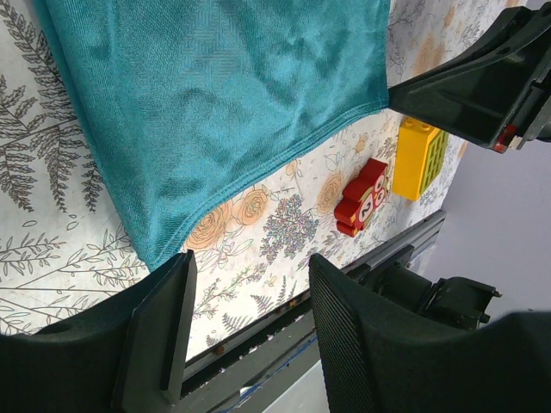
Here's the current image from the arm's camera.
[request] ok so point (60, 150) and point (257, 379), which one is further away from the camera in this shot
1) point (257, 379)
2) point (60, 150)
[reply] 1
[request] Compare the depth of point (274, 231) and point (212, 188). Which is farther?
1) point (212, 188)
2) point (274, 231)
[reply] 2
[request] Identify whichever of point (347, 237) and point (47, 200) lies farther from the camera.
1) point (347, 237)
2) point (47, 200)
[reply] 1
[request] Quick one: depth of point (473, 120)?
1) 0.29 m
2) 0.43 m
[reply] 1
